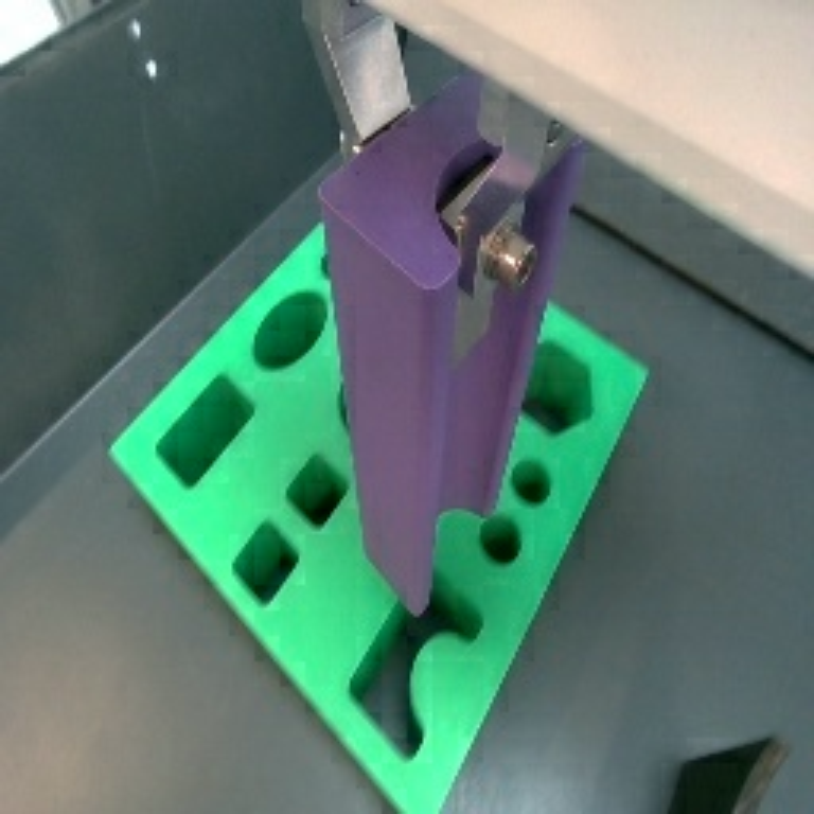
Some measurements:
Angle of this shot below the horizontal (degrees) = 56
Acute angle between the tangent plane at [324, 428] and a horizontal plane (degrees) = 1
